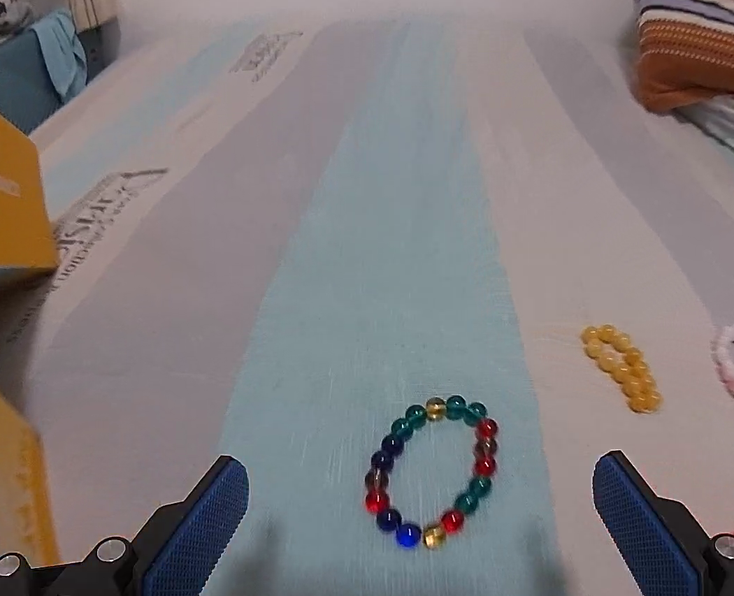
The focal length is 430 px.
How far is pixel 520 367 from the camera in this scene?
0.20 m

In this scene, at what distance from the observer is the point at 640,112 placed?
572 millimetres

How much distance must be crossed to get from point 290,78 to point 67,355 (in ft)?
1.83

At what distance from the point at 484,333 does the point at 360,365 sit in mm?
69

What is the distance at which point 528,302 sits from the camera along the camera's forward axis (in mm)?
242

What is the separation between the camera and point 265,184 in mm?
365

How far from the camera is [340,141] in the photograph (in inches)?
16.94

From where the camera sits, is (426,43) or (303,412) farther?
(426,43)

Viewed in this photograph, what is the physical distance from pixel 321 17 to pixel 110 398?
0.98m

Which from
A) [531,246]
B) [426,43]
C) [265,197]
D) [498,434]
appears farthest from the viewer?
[426,43]

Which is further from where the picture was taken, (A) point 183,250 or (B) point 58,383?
(A) point 183,250

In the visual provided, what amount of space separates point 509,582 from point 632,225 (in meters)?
0.30

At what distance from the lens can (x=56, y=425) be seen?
0.614 feet

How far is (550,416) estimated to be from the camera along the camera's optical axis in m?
0.18

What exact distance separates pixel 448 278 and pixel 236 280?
132 millimetres

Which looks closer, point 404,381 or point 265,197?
point 404,381

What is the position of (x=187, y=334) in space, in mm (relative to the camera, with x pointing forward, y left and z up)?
(232, 104, -19)

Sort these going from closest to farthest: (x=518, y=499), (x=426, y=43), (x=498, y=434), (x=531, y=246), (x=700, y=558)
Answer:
1. (x=700, y=558)
2. (x=518, y=499)
3. (x=498, y=434)
4. (x=531, y=246)
5. (x=426, y=43)

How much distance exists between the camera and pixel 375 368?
0.21 meters

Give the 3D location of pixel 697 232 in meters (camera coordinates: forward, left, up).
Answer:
(0.308, -0.299, 0.070)

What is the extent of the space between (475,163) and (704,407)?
0.958 ft

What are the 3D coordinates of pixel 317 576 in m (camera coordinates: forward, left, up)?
(0.137, 0.022, -0.104)

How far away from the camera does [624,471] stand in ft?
0.28
